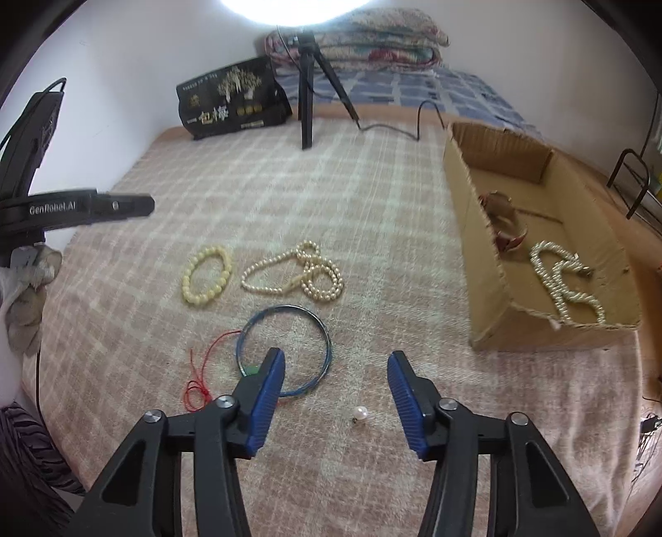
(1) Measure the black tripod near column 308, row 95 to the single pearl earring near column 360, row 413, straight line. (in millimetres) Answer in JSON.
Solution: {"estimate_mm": 400}
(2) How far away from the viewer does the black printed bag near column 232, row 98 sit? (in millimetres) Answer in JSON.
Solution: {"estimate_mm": 362}
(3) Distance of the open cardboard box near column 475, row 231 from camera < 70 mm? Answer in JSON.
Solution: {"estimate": false}
